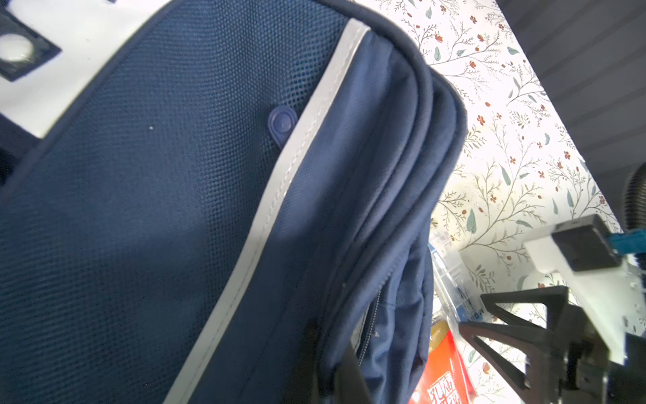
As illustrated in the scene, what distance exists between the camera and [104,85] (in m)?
0.095

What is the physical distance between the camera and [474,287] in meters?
0.284

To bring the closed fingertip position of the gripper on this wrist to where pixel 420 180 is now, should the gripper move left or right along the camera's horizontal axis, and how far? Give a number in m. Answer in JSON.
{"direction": "right", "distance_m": 0.031}

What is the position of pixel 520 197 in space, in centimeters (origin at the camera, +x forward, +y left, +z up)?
(34.8, -30.5, 0.6)

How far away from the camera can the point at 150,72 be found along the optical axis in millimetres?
96

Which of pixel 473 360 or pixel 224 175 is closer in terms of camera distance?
pixel 224 175

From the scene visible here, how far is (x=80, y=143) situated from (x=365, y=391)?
132 mm

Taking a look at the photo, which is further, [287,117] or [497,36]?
[497,36]

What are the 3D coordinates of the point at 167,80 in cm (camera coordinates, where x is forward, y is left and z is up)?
(9.6, 6.6, 4.8)

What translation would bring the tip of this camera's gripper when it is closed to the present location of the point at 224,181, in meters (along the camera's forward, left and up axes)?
(0.001, 0.041, 0.059)

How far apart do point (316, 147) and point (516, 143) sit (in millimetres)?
442

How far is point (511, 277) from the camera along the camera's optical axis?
0.305m

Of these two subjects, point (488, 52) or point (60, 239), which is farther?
point (488, 52)

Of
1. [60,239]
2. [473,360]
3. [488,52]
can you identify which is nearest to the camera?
[60,239]

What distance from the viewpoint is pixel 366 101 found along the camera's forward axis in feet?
0.270

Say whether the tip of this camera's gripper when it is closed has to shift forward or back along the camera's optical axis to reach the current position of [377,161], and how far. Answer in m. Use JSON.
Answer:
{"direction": "back", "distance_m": 0.019}

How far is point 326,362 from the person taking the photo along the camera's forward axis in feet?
0.225

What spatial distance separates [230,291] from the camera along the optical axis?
0.102 meters

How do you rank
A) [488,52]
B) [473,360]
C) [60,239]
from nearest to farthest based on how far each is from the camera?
[60,239] < [473,360] < [488,52]

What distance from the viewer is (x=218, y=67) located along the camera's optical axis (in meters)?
0.097

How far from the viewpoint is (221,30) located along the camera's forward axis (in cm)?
9.7

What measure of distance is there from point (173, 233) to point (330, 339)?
0.239ft

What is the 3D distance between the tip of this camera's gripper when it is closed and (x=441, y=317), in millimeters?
229

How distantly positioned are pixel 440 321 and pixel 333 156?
0.848ft

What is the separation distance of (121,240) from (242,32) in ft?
0.304

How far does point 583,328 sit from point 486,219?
151 mm

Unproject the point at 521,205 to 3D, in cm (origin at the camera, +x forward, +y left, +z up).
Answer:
(34.4, -30.3, -0.5)
